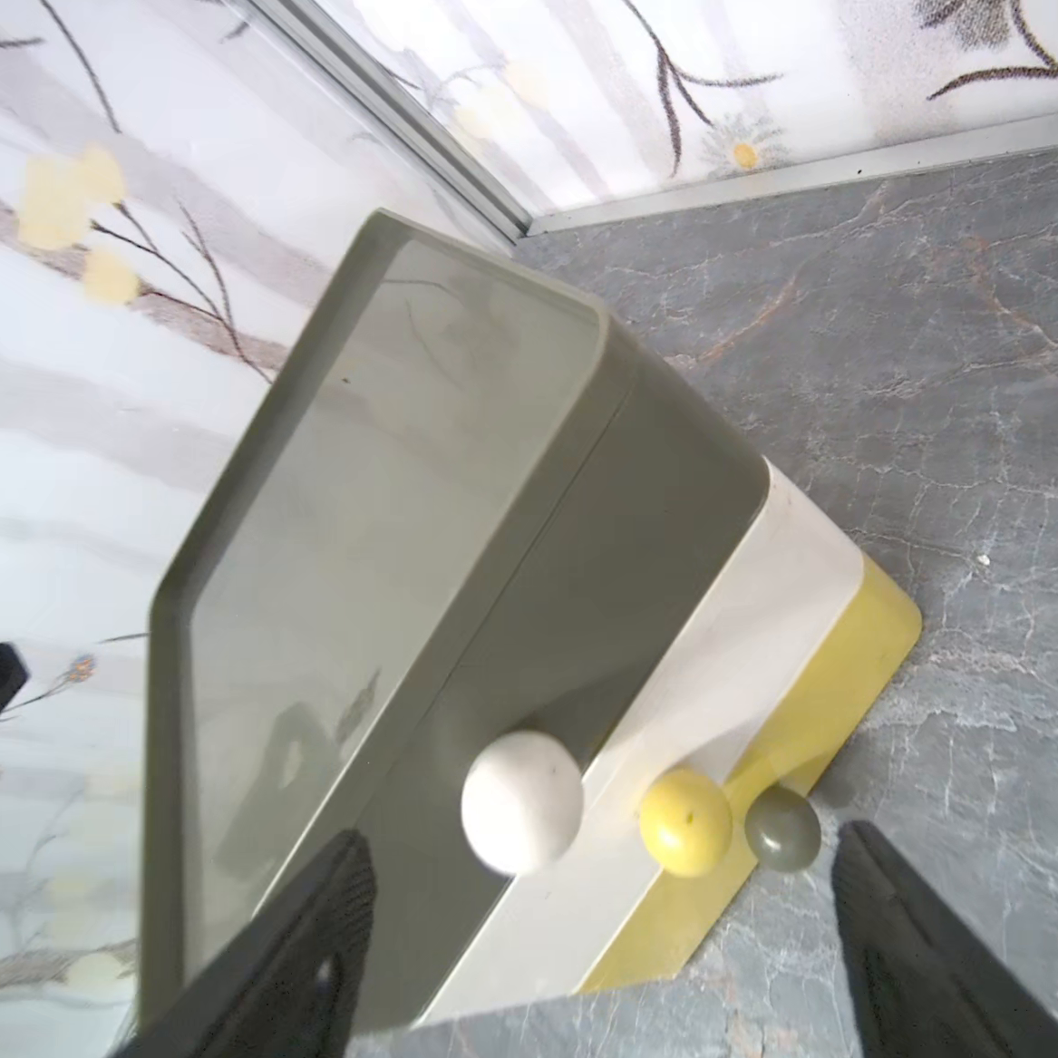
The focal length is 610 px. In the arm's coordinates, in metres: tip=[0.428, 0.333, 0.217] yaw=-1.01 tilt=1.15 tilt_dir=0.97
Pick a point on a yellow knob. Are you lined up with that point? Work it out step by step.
Yellow knob: pixel (683, 814)
Where the gripper would land, going straight down: (957, 895)
Offset right in the picture: about -0.038 m
Offset up in the picture: about 0.018 m
Picture right, in the arm's axes = (cos(yaw), sin(yaw)) = (cos(-1.01), sin(-1.01)) = (0.532, -0.847)
Picture up, in the arm's axes = (-sin(yaw), cos(yaw)) = (0.847, 0.532)
Move = offset right * picture right + offset up * picture up = -0.038 * (0.532, -0.847) + 0.018 * (0.847, 0.532) = (-0.005, 0.042) m
Goal = tip + move = (0.428, 0.333) + (-0.005, 0.042) = (0.423, 0.375) m
Distance to move = sqrt((-0.005)^2 + 0.042^2) = 0.042 m
Lined up (within 0.02 m)? 0.042 >= 0.02, so no
